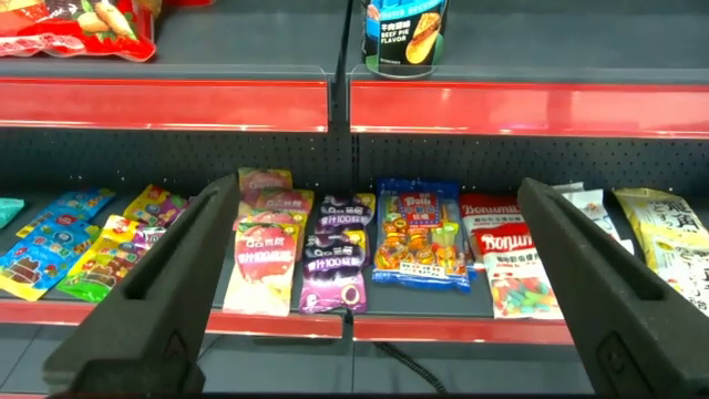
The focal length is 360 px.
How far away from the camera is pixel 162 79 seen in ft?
0.968

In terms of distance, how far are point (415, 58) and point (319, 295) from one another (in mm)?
428

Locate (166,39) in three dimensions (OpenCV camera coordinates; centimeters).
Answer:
(-17.8, -15.9, 34.6)

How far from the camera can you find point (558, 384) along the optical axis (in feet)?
2.938

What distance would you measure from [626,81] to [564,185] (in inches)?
20.87

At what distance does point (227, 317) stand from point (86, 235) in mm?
341

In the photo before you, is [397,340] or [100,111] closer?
[100,111]

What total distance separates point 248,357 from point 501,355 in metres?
0.636

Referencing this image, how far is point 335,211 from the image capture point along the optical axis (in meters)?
0.720

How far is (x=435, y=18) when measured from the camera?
0.851 feet

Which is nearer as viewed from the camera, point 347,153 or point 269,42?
point 269,42

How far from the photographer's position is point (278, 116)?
29.9 centimetres

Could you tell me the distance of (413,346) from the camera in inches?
37.33

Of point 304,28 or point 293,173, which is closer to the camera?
point 304,28

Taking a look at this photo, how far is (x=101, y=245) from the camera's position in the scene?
2.200 feet

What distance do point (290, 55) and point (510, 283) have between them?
0.496 metres

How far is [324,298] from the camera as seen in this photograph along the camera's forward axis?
23.58 inches

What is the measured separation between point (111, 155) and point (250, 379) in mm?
593

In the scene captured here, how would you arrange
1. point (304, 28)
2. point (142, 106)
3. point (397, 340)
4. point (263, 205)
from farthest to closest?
point (263, 205), point (397, 340), point (304, 28), point (142, 106)

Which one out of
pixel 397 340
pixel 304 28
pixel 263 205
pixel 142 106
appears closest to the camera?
pixel 142 106

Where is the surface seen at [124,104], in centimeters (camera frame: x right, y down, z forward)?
(-19.1, -8.6, 30.3)

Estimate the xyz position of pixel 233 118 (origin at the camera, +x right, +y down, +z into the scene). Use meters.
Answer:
(-0.100, -0.074, 0.301)

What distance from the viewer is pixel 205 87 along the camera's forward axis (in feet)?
0.961
